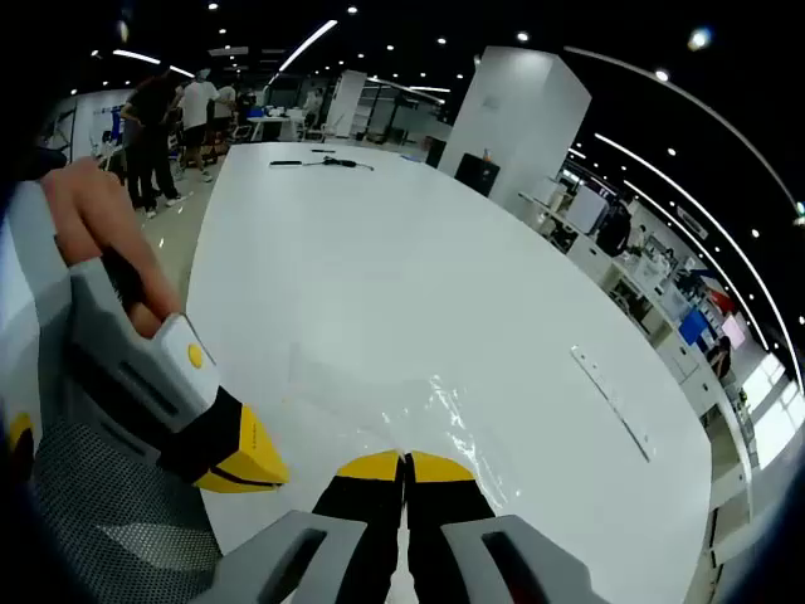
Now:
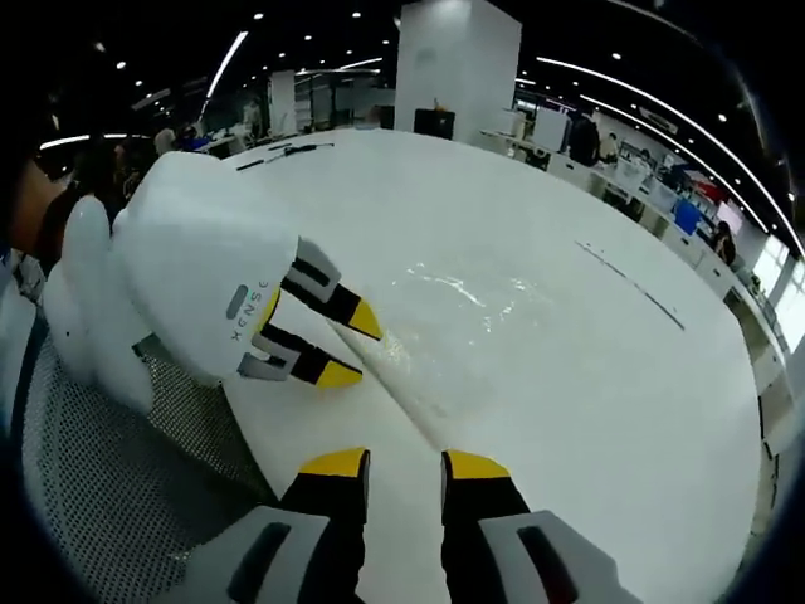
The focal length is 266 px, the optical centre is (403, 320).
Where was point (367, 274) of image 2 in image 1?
[353, 342]
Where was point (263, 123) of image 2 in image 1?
[320, 116]
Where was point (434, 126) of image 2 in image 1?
[476, 176]
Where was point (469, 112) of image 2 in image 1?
[514, 171]
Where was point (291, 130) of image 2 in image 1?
[344, 131]
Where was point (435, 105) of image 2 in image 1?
[484, 154]
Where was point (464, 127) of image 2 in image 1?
[504, 185]
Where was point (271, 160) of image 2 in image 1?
[309, 164]
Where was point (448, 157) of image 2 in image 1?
[478, 218]
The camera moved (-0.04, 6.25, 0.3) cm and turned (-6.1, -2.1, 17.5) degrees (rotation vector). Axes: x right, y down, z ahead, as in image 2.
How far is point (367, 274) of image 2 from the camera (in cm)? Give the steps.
Same point in image 1: (353, 342)
Lens distortion: small
Without the rotation = (353, 342) rotated by (6.1, 2.1, -17.5) degrees = (368, 326)
Disparity in y = 326 - 274 = 52 px
Pixels from centre = 326 - 320 = 6 px
Depth = (focal length × move down - pixels from centre × move ahead) / disparity = (266 × 6.25 - 6 × 0.3) / 52 = (1662.5 - 1.8) / 52 = 1660.7 / 52 = 31.9 cm
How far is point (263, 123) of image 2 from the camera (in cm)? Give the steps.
Same point in image 1: (320, 116)
Lens distortion: too large to triangulate
Depth by eye ≈ 315.7 cm
